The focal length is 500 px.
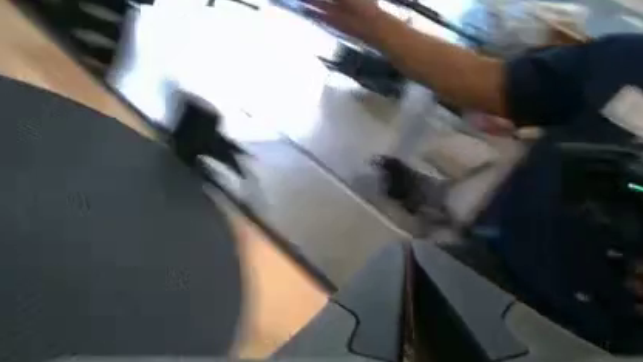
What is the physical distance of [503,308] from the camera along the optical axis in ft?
0.231

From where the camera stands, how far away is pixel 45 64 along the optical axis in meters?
0.450

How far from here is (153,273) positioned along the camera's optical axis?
0.295m

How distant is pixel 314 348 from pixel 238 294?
262mm

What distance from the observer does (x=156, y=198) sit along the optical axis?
1.167 feet

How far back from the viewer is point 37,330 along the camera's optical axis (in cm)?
23.4

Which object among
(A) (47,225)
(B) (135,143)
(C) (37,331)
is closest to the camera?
(C) (37,331)

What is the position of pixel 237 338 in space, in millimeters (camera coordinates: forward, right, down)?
(283, -46, 87)

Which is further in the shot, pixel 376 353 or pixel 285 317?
pixel 285 317

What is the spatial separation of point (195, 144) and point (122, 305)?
210 millimetres

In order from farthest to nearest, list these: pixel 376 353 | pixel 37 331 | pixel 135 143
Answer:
pixel 135 143 → pixel 37 331 → pixel 376 353

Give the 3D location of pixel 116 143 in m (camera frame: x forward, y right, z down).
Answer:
(0.392, -0.154, -0.029)

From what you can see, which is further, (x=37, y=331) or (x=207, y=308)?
(x=207, y=308)

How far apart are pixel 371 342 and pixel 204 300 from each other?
0.248 m

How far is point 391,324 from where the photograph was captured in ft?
0.218

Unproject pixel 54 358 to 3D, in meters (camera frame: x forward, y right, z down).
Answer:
(0.227, -0.115, 0.077)

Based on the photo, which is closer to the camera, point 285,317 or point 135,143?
point 285,317

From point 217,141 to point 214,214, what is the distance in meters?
0.105

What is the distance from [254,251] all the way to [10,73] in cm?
24.1

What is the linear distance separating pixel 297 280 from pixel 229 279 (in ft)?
0.176

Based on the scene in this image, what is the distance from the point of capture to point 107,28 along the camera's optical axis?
81.6cm

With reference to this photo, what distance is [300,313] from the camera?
1.065 ft

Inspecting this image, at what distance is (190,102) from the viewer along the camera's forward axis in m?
0.456
